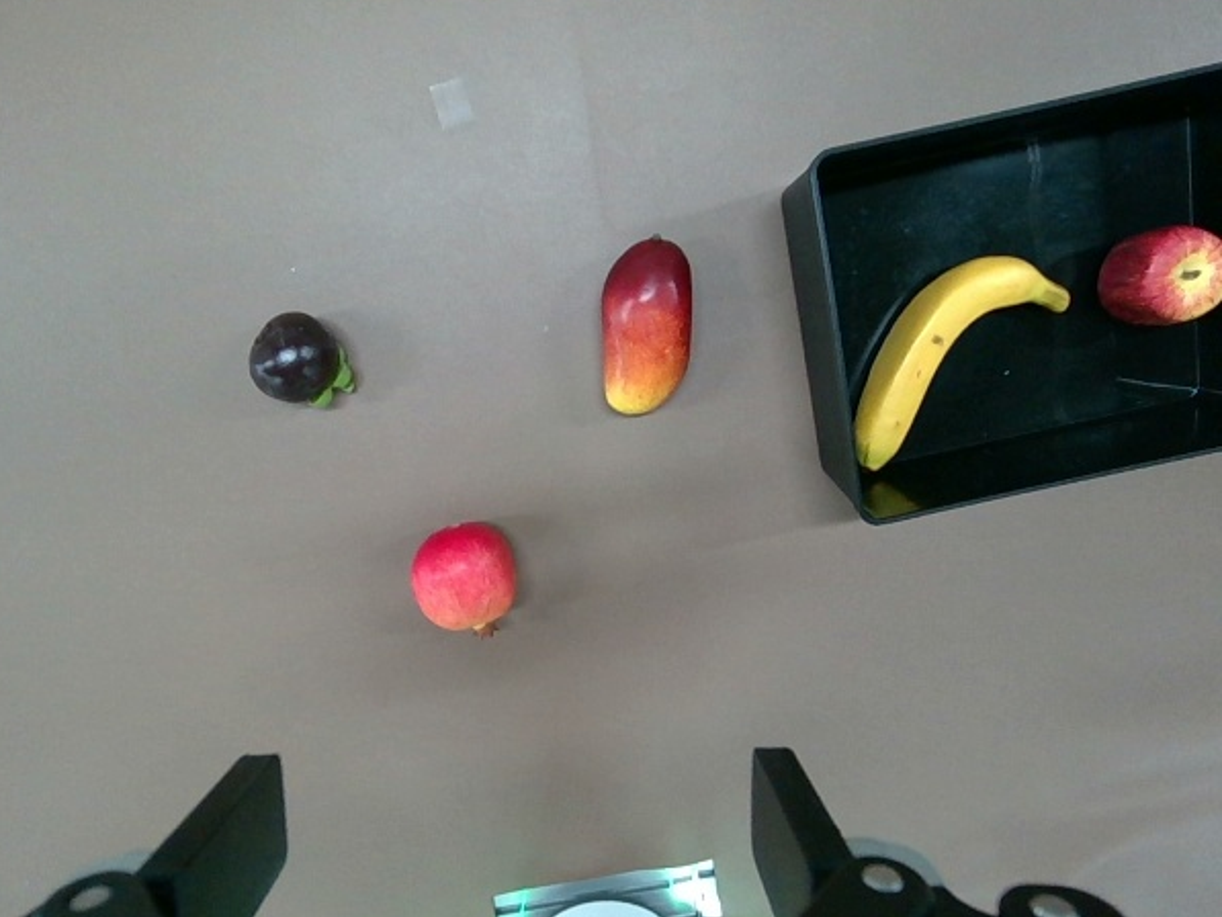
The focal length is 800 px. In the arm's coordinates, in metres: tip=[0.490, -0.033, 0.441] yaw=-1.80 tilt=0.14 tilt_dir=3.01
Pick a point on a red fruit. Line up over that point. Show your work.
Red fruit: at (465, 568)
Where the gripper would land: (551, 417)
Offset right in the picture ≈ -0.063 m
Offset up in the picture ≈ -0.096 m
Picture right, in the arm's axes = (cos(yaw), sin(yaw)) = (cos(-1.80), sin(-1.80)) = (-0.227, -0.974)
Picture up, in the arm's axes = (-sin(yaw), cos(yaw)) = (0.974, -0.227)
Move = offset right × picture right + offset up × picture up = -0.063 × (-0.227, -0.974) + (-0.096) × (0.974, -0.227) = (-0.079, 0.083) m
Target = tip + move = (0.490, -0.033) + (-0.079, 0.083) = (0.411, 0.050) m
Distance to move = √((-0.079)² + 0.083²) = 0.115 m
Lined up before the move (within 0.02 m)? 0.115 ≥ 0.02, so no
